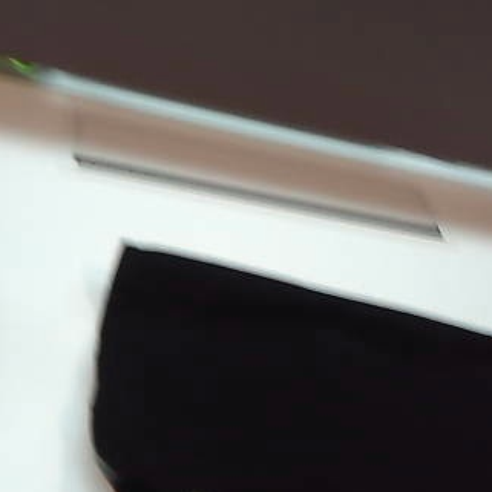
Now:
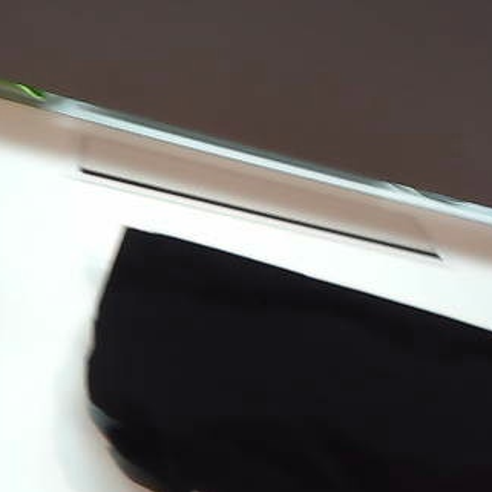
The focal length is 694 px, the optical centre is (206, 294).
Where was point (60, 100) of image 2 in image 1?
[49, 71]
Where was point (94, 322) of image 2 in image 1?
[96, 356]
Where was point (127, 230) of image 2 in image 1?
[126, 248]
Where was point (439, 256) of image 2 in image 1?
[440, 232]
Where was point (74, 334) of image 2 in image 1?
[77, 366]
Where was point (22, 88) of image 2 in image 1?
[10, 60]
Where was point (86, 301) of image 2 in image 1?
[87, 323]
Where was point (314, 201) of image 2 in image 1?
[315, 176]
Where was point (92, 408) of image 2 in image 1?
[98, 460]
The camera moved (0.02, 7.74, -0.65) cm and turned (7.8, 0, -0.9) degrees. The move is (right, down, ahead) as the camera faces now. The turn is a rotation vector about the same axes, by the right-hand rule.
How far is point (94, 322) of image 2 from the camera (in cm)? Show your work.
In image 1: (96, 356)
Lens distortion: small
Corrected for the turn = (96, 356) rotated by (-7.8, 0, 0.9) degrees = (92, 451)
Shift in y = 451 - 322 = 129 px
Pixels from centre = 451 - 294 = 157 px
Depth = (focal length * move down - pixels from centre * move ahead) / shift = (694 * 7.74 - 157 * (-0.65)) / 129 = (5371.56 - (-102.05)) / 129 = 5473.61 / 129 = 42.4 cm
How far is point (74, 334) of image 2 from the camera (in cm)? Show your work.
In image 1: (77, 366)
Lens distortion: small
Corrected for the turn = (77, 366) rotated by (-7.8, 0, 0.9) degrees = (72, 461)
Shift in y = 461 - 334 = 127 px
Pixels from centre = 461 - 294 = 167 px
Depth = (focal length * move down - pixels from centre * move ahead) / shift = (694 * 7.74 - 167 * (-0.65)) / 127 = (5371.56 - (-108.55)) / 127 = 5480.11 / 127 = 43.2 cm
